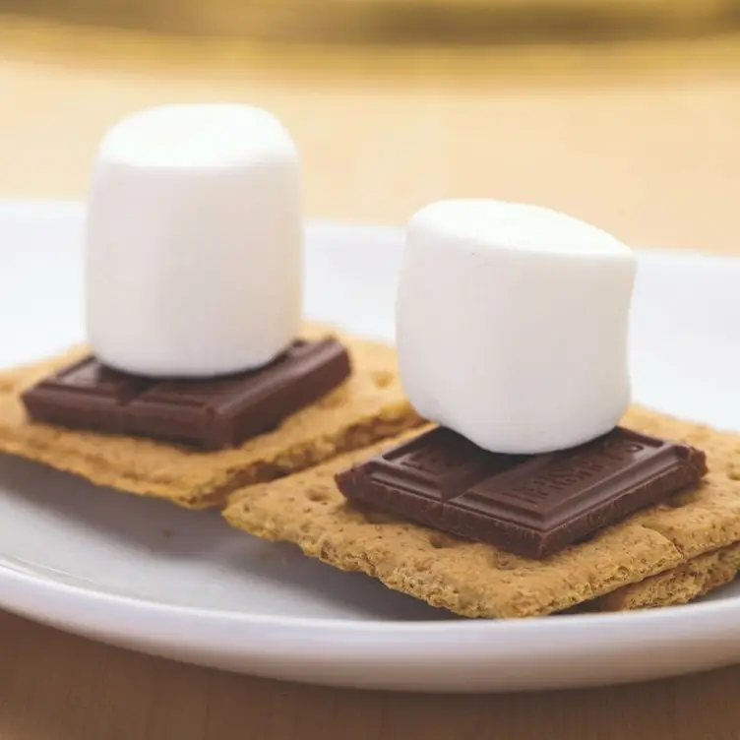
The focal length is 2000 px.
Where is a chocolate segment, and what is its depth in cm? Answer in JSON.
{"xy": [523, 486], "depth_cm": 23.2}
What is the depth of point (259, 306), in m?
0.268
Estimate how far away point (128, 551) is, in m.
0.253
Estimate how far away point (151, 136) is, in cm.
26.7
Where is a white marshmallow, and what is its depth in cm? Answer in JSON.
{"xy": [194, 242], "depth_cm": 26.1}
